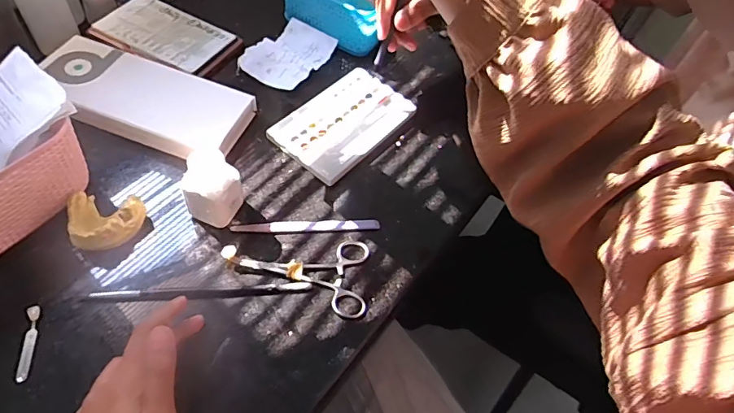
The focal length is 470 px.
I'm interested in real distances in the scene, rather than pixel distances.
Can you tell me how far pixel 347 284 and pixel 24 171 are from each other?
0.901ft

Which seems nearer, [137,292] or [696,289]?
[696,289]

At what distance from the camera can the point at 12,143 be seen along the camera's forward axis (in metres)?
0.374

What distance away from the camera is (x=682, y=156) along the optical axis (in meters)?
0.274

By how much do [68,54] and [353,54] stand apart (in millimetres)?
324

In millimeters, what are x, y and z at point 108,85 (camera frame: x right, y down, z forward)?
(-272, -127, 489)

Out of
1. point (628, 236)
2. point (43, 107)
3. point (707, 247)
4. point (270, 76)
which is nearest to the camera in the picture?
point (707, 247)

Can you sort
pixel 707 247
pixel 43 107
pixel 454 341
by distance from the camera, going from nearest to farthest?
1. pixel 707 247
2. pixel 43 107
3. pixel 454 341

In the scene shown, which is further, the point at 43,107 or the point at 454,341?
the point at 454,341

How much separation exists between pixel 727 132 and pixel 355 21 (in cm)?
40.4

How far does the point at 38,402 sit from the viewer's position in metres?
0.339

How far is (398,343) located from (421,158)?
260 mm

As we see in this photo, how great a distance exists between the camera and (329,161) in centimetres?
49.1

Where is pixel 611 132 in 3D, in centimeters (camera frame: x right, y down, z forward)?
(14.8, -4.5, 28.1)

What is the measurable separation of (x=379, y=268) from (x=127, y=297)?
0.218 m

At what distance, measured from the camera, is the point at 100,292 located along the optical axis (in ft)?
1.268

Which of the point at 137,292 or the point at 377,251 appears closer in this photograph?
the point at 137,292

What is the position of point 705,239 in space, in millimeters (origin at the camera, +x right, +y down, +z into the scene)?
(177, 17, 243)

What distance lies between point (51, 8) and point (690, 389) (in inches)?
26.74

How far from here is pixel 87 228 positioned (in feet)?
1.309

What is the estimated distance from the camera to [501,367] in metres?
1.033

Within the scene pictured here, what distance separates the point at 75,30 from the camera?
55.9 cm

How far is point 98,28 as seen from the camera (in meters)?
0.561
